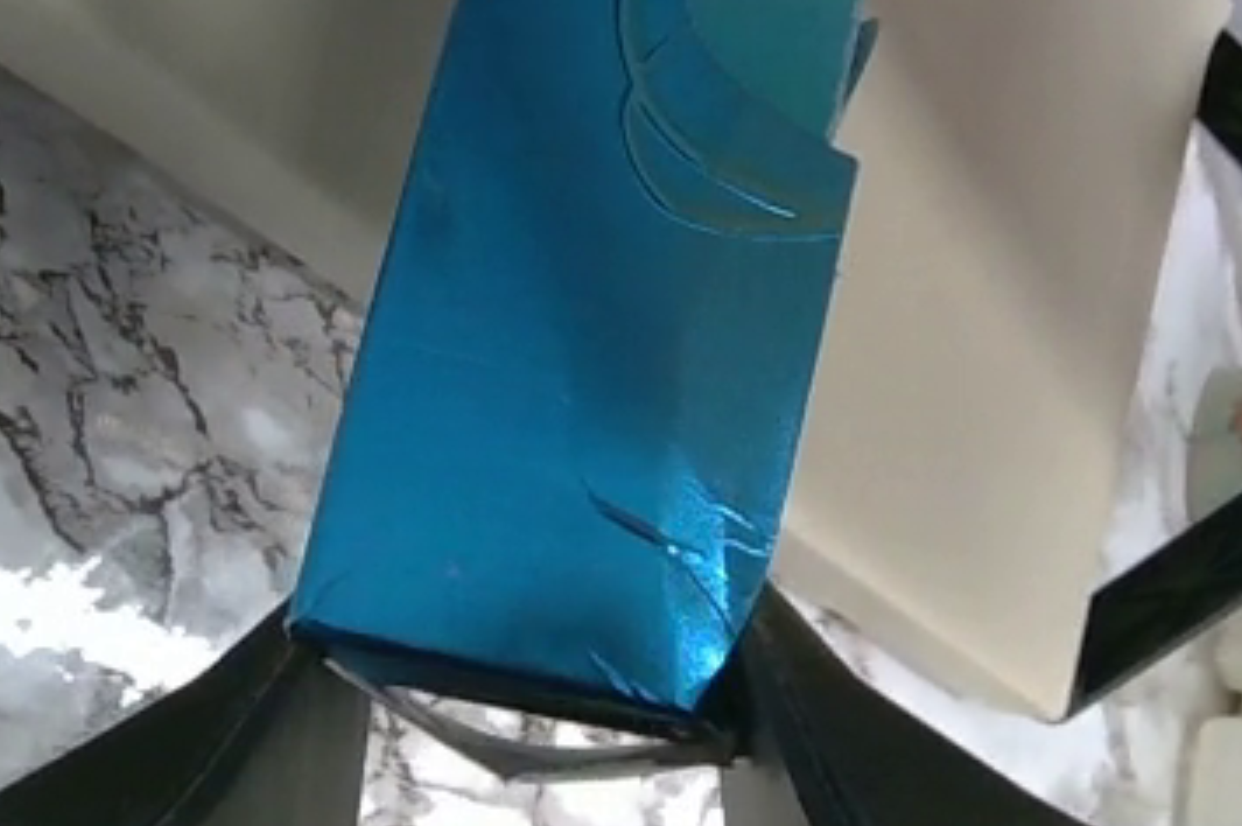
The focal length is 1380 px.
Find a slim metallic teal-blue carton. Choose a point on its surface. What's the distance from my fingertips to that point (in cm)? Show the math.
Where the fingertips would meet: at (549, 599), depth: about 14.9 cm
Slim metallic teal-blue carton: at (547, 523), depth: about 11.6 cm
Forward = object depth - fingertip depth = 11.6 - 14.9 = -3.3 cm
Right of the fingertips: about 0.1 cm
Down from the fingertips: about -1.1 cm
Distance = sqrt(forward^2 + right^2 + down^2) = sqrt((-3.3)^2 + 0.1^2 + (-1.1)^2) = 3.5 cm
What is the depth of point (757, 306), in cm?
12.3
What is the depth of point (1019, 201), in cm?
33.3
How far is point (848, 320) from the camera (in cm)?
27.0
